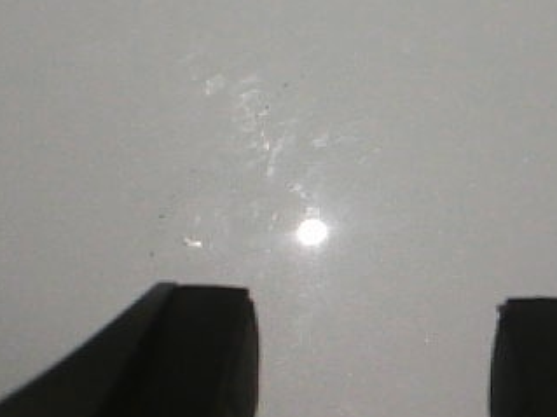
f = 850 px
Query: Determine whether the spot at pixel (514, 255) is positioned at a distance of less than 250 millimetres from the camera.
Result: Nope
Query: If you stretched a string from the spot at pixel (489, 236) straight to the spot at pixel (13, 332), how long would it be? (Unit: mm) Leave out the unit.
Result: 220
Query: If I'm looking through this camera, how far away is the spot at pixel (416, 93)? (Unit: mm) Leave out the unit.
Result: 450
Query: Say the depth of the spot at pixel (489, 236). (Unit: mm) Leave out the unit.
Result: 400
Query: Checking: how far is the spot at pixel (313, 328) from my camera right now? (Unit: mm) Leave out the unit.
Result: 387
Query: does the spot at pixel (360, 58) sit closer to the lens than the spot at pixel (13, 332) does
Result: Nope
